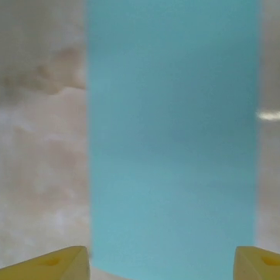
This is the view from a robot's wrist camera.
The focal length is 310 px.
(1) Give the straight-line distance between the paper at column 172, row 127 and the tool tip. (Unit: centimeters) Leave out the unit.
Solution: 7.7
